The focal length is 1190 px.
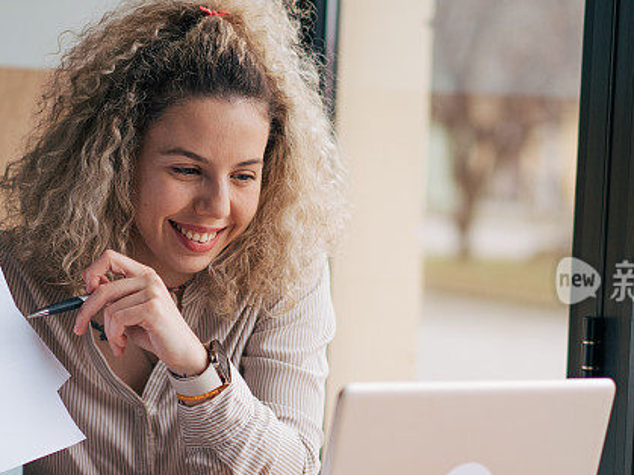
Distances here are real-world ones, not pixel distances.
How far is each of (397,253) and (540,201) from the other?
72 centimetres

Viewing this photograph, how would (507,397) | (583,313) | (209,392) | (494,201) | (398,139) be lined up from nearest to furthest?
(507,397) < (209,392) < (583,313) < (494,201) < (398,139)

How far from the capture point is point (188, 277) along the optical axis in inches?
66.8

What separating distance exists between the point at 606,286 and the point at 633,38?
1.11ft

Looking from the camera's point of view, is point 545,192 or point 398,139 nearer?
point 545,192

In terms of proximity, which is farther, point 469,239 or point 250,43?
point 469,239

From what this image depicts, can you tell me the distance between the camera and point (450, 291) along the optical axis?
2.33 metres

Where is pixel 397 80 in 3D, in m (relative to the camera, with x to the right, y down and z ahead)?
(0.17, -0.34, 2.60)

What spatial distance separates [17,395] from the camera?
4.01 ft

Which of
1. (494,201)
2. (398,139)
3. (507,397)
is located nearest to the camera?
(507,397)

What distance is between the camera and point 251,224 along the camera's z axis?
1710 millimetres

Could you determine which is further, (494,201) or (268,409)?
(494,201)

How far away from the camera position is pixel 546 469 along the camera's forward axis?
3.77ft

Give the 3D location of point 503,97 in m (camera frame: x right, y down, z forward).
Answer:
(0.33, -0.25, 2.13)

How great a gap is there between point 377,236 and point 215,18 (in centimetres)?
102

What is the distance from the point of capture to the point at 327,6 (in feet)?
8.90

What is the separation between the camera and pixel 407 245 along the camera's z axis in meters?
2.55

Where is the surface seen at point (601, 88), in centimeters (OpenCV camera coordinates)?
(40, -21, 168)

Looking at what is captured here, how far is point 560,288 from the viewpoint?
1.77 m

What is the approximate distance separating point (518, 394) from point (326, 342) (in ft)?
1.93

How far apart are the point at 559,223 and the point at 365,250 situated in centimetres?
89

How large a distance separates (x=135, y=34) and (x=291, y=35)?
0.25 meters

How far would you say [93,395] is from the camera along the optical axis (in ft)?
5.25
